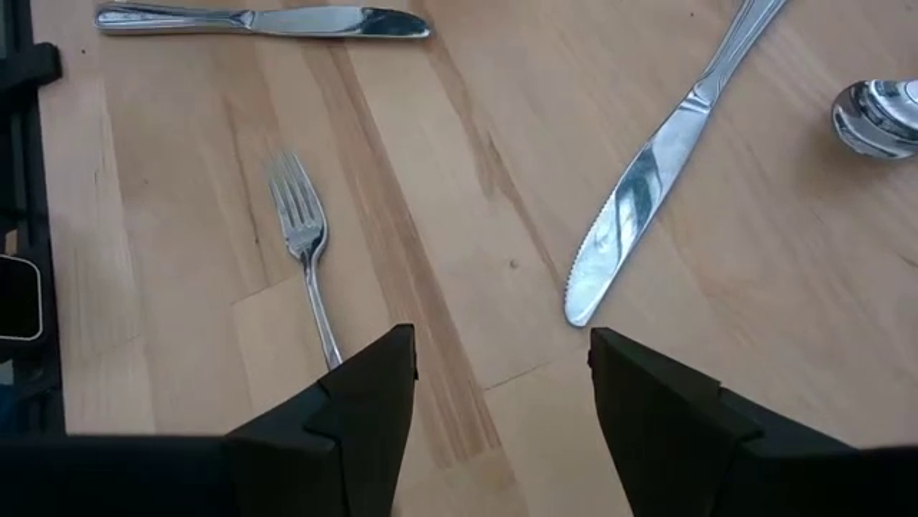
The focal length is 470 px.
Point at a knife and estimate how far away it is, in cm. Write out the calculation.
Position in the image: (651, 173)
Edges: (647, 142), (683, 164)
Apparent span = sqrt((683 - 647)^2 + (164 - 142)^2) = 42 px
Real span ≈ 1.7 cm
Distance = focal length * real span / apparent span = 470 * 1.7 / 42 = 19.0 cm
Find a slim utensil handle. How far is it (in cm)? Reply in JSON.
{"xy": [706, 91], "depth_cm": 19.8}
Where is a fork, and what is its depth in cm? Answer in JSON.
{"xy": [304, 224], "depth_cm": 21.2}
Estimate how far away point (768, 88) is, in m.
0.194
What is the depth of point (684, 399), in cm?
6.9
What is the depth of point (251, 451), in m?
0.037
